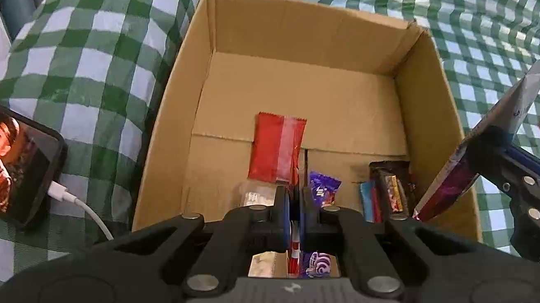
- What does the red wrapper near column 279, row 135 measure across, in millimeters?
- The real width of the red wrapper near column 279, row 135 is roughly 51 millimeters.
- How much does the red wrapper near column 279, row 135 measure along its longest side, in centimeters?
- In real life, the red wrapper near column 279, row 135 is about 8 centimeters long.
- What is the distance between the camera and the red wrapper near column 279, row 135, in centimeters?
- From where the picture was taken, the red wrapper near column 279, row 135 is about 34 centimeters away.
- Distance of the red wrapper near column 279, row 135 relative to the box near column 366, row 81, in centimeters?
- A string stretched from the box near column 366, row 81 to the red wrapper near column 279, row 135 would measure 16 centimeters.
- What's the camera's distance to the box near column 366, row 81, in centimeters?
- In camera coordinates, the box near column 366, row 81 has a depth of 42 centimeters.
